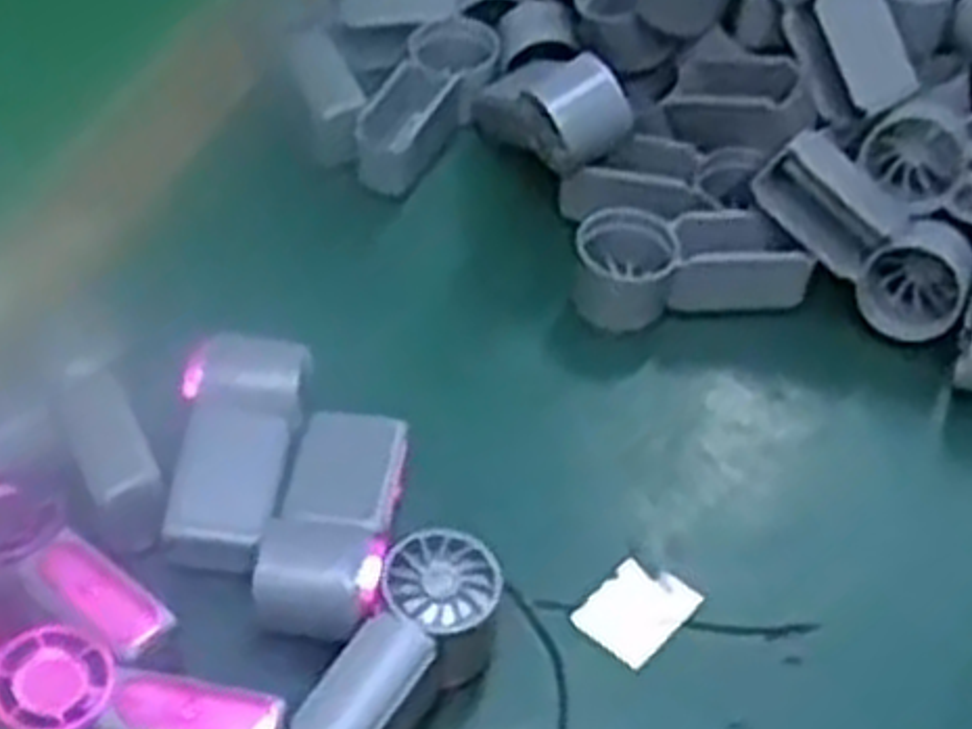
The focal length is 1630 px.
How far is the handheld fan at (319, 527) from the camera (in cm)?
57.0
